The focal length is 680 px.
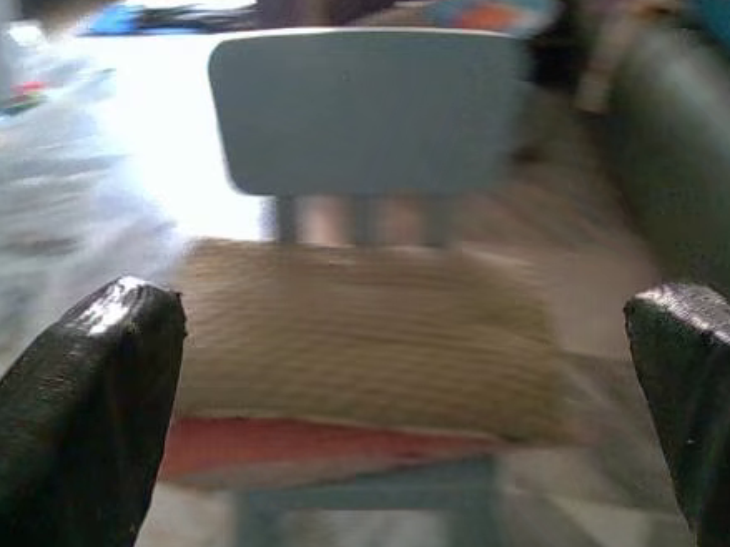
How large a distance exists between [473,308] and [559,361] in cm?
10.6

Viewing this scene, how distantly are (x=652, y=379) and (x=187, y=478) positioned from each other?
1.970 ft

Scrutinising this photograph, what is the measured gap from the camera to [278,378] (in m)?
0.64

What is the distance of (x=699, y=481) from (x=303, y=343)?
603 mm

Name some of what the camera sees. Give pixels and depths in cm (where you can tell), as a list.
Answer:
- tan woven pillow [365,340]: 68.3 cm
- small pale-blue chair [368,112]

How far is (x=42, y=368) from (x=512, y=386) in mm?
616

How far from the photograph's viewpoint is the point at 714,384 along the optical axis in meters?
0.08

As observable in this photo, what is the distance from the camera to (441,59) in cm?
75.6

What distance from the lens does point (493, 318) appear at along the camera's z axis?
0.73 m

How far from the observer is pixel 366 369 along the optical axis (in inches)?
25.72

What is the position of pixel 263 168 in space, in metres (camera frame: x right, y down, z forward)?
(-0.118, -0.123, 0.800)

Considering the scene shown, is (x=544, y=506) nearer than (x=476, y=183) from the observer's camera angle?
No

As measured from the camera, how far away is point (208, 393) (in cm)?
63.4

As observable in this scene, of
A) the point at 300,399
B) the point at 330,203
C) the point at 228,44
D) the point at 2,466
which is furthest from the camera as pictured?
the point at 330,203

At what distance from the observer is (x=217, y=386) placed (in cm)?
63.5

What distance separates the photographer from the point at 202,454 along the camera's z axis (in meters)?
0.64

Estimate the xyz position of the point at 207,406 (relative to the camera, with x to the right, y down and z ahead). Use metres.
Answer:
(-0.145, 0.123, 0.631)

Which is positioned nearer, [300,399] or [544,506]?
[300,399]
